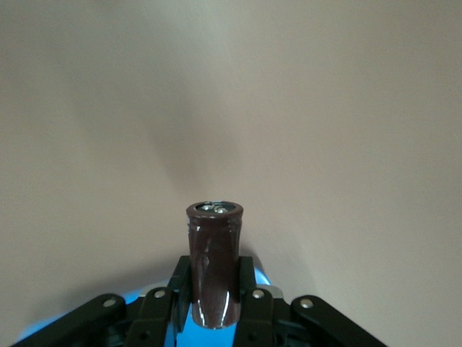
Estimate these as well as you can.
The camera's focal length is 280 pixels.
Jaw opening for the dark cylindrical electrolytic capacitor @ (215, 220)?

2.4 centimeters.

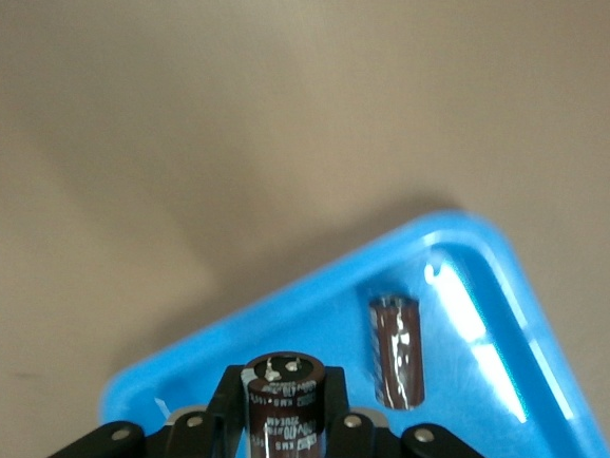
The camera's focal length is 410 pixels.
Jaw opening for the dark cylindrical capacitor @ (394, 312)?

2.5 centimeters.

